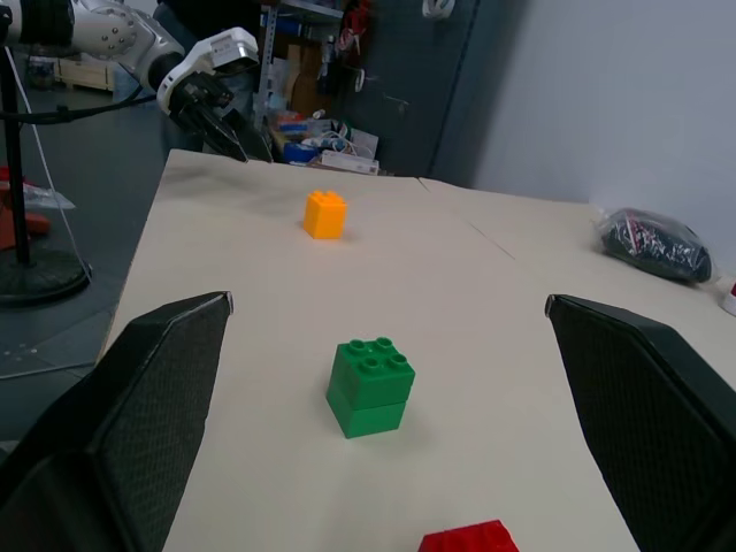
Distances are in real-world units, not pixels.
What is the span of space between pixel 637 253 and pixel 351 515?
0.554m

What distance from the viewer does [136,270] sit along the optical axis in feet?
1.057

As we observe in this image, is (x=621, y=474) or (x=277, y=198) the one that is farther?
(x=277, y=198)

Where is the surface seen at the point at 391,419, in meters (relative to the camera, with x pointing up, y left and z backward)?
(-0.074, -0.015, -0.232)

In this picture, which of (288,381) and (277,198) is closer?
(288,381)

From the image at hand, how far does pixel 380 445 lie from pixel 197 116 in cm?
38.0

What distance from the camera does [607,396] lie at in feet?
0.258

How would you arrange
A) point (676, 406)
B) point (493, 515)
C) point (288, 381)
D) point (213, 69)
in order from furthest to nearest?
point (213, 69) → point (288, 381) → point (493, 515) → point (676, 406)

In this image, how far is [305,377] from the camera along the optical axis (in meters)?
0.259

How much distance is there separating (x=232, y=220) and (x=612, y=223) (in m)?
0.504

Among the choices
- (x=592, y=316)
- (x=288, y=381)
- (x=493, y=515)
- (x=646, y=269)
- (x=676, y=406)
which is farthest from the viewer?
(x=646, y=269)

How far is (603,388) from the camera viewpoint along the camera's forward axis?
0.080m

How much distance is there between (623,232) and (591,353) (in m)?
0.610

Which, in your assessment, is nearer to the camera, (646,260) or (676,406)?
(676,406)

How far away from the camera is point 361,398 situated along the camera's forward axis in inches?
8.57

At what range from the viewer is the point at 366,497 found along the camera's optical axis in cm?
19.6

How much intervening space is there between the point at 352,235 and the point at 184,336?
1.329ft

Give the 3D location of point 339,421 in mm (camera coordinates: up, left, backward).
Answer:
(-75, 11, -232)

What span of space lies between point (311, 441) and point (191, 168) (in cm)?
43.9

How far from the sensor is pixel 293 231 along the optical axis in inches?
17.72

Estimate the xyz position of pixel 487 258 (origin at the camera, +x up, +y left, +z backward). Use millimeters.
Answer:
(18, -138, -503)

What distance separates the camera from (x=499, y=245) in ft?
1.806

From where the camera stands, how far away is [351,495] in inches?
7.69
